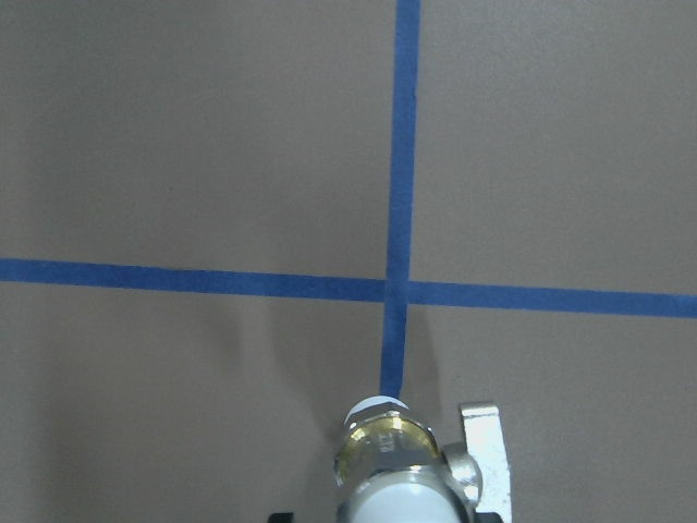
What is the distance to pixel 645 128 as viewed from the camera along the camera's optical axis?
0.216 meters

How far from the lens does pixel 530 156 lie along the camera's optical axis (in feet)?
0.712

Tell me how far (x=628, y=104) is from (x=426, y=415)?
16.1 cm

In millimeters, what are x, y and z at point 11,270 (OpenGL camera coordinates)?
(-148, -3, -221)

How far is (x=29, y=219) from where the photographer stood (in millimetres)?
219

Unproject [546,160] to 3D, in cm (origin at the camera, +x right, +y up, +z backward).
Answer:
(8.5, 4.4, -21.7)

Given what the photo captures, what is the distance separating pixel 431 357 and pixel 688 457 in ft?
0.414

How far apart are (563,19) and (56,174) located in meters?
0.226

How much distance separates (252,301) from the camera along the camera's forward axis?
0.222 metres

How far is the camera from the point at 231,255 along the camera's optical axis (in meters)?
0.221

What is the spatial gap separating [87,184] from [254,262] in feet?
0.259

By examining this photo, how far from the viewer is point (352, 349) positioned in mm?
224

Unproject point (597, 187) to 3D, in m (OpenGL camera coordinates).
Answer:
(0.107, 0.033, -0.218)

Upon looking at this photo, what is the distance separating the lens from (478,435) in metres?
0.172

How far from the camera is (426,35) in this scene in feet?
0.698

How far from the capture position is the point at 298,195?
0.716 ft

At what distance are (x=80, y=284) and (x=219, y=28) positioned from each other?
0.126 m

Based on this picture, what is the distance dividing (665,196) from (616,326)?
60mm
